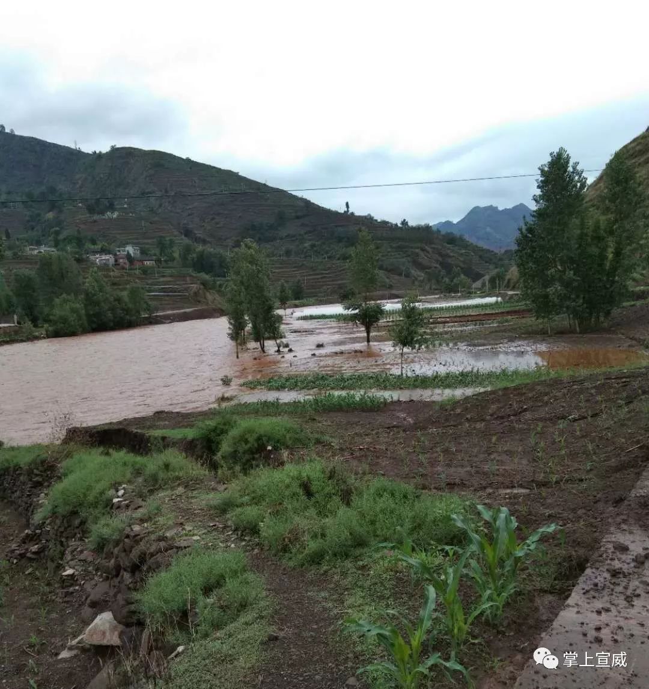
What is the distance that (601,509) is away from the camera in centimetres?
471

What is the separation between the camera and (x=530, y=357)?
23344mm

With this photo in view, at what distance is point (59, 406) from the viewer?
68.5 ft

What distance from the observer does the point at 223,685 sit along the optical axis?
10.3 feet

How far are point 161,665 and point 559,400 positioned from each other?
31.6ft

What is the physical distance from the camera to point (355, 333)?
152 ft

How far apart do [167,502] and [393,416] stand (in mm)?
7483

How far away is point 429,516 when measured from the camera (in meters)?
4.86

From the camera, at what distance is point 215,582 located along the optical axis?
4586 millimetres

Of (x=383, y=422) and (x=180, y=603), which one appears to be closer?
(x=180, y=603)

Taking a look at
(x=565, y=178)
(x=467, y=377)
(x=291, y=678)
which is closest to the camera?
(x=291, y=678)

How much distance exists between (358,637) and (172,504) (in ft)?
14.7

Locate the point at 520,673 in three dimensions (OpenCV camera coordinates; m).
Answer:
(1.08, 1.81, 2.74)

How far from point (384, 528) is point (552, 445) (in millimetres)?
4170

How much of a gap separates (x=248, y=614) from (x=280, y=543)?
4.04 feet

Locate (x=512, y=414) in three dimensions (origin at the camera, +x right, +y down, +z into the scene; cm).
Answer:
(410, 153, 1083)

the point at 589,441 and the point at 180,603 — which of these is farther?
the point at 589,441

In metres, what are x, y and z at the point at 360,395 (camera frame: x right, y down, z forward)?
(1.17, 1.68, 16.19)

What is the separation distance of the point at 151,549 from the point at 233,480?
199 cm

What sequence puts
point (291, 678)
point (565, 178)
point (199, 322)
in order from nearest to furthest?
point (291, 678) < point (565, 178) < point (199, 322)

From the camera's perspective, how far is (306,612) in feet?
12.7

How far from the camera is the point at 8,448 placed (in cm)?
1290

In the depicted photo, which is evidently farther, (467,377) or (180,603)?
(467,377)
